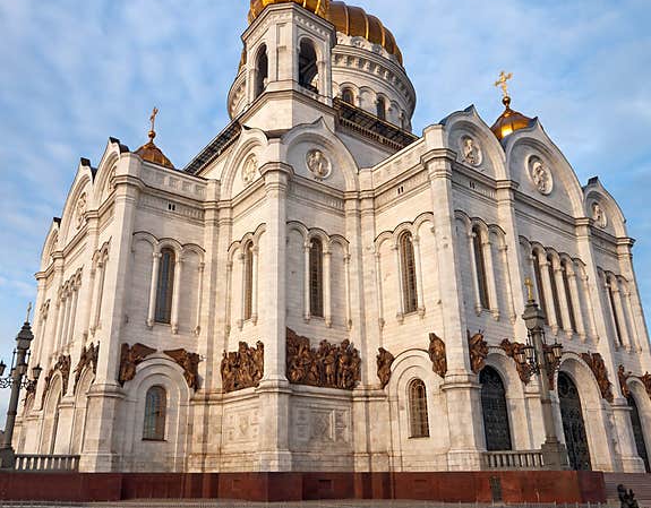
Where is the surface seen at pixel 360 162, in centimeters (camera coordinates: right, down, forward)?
(174, -456, 2871)

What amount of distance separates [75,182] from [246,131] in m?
10.9

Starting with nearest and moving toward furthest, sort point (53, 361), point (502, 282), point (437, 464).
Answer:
point (437, 464)
point (502, 282)
point (53, 361)

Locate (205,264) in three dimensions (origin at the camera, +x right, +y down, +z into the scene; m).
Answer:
(-5.12, 0.44, 24.12)

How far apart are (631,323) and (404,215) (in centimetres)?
1433

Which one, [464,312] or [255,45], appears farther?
[255,45]

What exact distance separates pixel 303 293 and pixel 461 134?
943cm

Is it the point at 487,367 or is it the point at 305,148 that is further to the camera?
the point at 305,148

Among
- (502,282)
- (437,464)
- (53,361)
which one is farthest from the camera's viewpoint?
(53,361)

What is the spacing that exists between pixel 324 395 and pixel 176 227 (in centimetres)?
958

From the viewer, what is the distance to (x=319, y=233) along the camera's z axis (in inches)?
928

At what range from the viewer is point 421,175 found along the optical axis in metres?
22.6

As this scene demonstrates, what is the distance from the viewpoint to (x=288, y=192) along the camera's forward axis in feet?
75.8

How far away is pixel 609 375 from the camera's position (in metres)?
24.3

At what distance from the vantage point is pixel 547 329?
23.1 metres

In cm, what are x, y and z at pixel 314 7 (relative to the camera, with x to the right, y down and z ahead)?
(-62, -1314, 3099)

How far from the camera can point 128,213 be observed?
22.6m

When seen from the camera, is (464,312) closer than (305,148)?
Yes

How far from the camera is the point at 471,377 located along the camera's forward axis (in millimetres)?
18699

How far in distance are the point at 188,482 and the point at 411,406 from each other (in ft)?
27.8

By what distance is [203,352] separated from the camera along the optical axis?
2236 cm

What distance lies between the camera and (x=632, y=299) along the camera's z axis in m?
29.3

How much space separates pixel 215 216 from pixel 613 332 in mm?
18963
